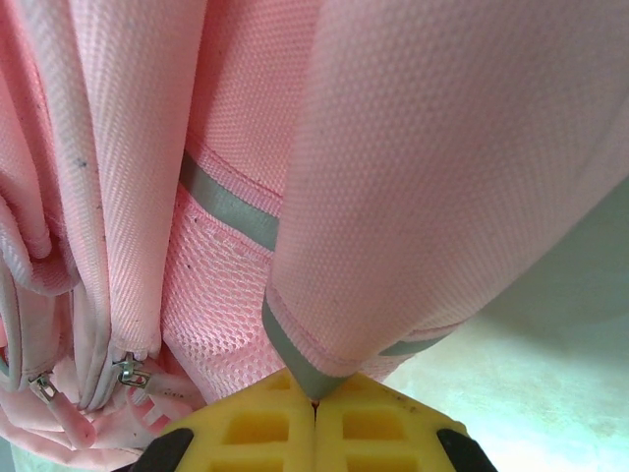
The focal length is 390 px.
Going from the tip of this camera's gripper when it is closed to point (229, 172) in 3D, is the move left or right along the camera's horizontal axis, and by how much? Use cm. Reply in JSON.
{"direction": "left", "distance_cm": 2.0}

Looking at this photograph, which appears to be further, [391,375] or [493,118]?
[391,375]

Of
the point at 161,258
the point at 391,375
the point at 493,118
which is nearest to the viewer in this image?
the point at 493,118

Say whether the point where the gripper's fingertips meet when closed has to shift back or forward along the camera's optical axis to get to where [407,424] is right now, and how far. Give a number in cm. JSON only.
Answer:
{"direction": "back", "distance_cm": 2.8}

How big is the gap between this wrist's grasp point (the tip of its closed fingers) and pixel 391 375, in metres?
0.039

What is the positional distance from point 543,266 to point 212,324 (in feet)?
0.280

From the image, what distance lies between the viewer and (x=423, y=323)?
7.1 centimetres

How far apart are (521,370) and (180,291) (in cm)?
9.3

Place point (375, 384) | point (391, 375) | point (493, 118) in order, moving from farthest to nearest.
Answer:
point (391, 375) → point (375, 384) → point (493, 118)

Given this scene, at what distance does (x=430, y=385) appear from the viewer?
0.116 meters

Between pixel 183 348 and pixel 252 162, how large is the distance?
0.197ft

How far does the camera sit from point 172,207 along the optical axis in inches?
3.68

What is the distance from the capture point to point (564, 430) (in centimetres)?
9.6

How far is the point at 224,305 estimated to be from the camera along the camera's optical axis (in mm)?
101

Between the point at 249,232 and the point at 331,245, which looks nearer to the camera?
the point at 331,245

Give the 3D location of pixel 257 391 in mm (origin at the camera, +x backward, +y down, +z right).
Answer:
(-76, 30, -11)

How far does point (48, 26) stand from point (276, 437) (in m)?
0.084

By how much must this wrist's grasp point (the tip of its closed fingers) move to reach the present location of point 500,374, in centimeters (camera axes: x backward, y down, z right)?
(-1.0, 0.1, 4.9)

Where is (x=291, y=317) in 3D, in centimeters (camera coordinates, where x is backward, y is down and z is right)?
(-7.2, 1.4, -0.4)

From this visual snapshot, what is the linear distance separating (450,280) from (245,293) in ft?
0.173

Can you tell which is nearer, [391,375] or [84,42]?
[84,42]

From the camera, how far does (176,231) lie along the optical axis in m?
0.099

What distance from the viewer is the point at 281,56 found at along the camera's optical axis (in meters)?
0.075

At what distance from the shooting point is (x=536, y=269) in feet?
0.308

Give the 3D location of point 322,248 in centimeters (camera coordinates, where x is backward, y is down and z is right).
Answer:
(-6.4, 0.1, 0.1)

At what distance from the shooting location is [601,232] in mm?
85
